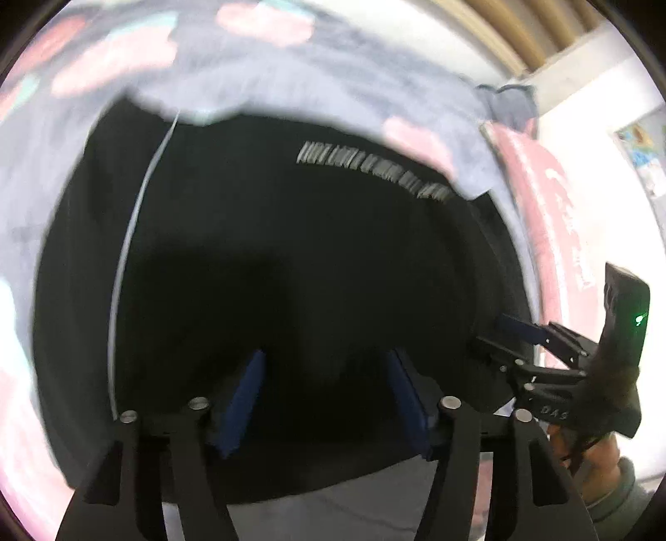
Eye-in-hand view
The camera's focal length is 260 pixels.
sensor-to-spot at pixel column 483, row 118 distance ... 573 mm
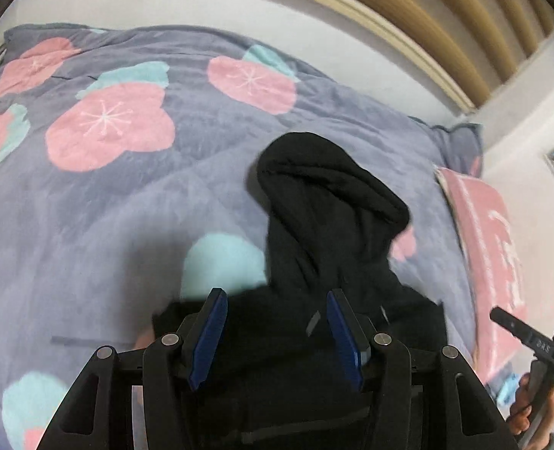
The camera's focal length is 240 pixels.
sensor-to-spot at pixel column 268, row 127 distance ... 413 mm
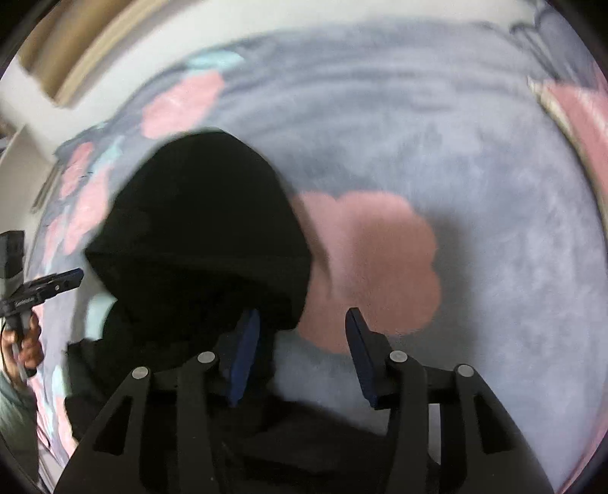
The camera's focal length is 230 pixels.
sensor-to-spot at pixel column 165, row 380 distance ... 64 mm
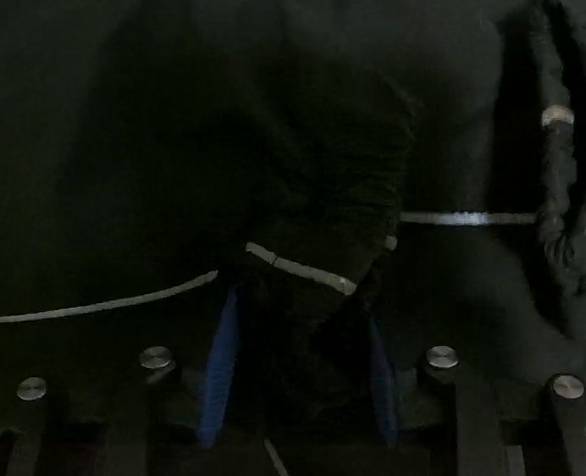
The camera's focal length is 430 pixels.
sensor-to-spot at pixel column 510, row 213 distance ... 127 mm
